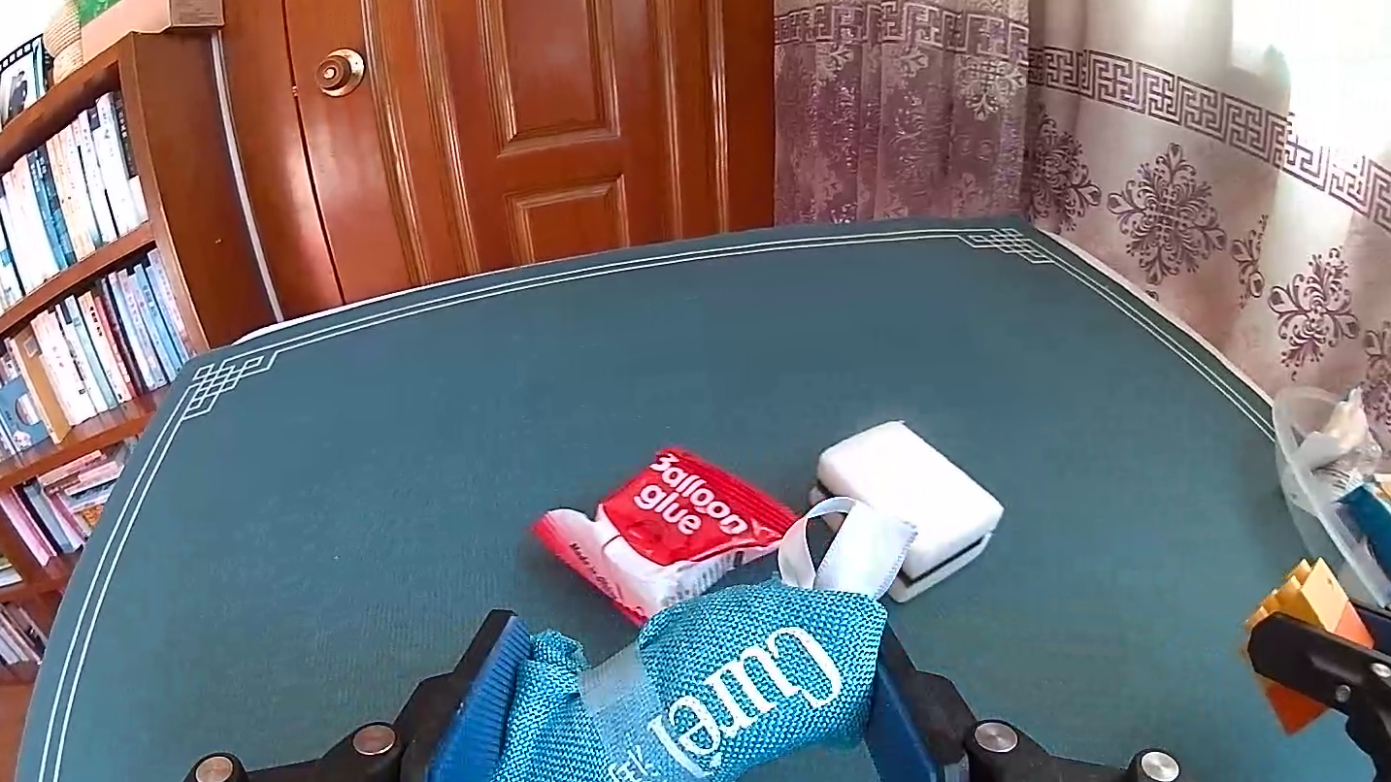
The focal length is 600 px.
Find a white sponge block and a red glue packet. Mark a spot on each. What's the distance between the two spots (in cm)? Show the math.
White sponge block: at (887, 465), depth ≈ 20.9 cm
Red glue packet: at (682, 522), depth ≈ 19.9 cm
Gap in the image plane ≈ 7.7 cm
Depth gap = 20.9 - 19.9 = 1.0 cm
Distance = sqrt(gap in the image plane^2 + depth gap^2) = sqrt(7.7^2 + 1.0^2) = 7.8 cm
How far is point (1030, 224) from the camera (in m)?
0.491
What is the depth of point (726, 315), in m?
0.351
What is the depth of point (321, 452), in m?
0.270
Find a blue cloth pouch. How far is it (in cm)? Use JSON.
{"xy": [731, 679], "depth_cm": 9.3}
